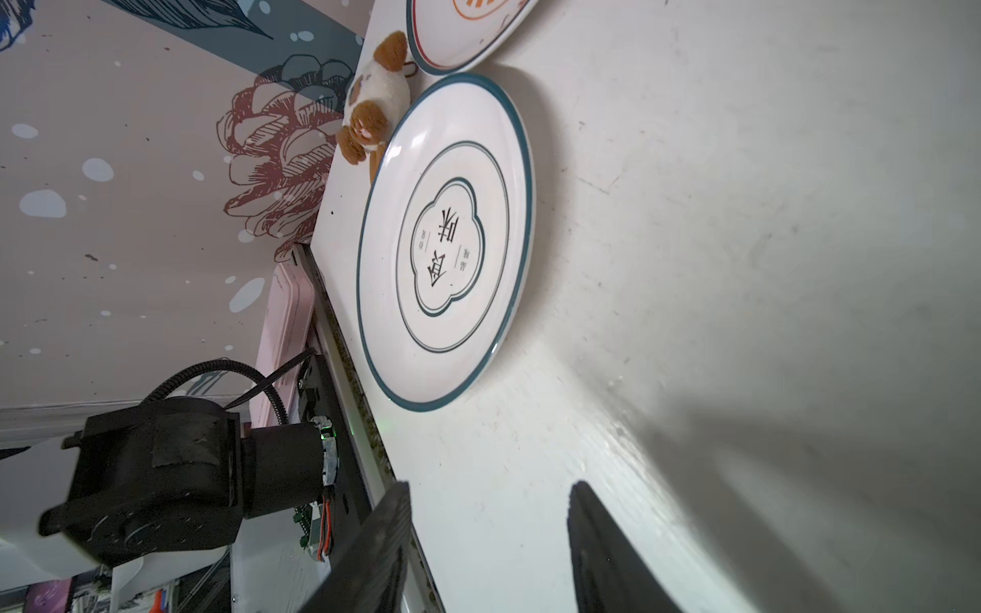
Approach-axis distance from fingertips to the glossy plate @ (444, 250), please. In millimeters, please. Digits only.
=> 141
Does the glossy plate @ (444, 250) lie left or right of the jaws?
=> left
